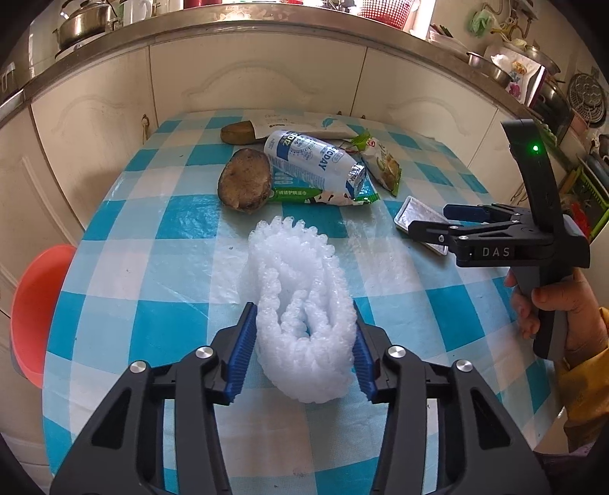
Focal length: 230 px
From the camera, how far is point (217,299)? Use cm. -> That's 14.7 cm.
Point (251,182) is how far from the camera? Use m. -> Looks like 0.189 m.
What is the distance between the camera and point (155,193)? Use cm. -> About 20.4 cm.
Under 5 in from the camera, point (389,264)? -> no
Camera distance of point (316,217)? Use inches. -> Point (316,217) sits about 8.3 in away.
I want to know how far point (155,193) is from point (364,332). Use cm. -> Best guess: 23.0 cm.
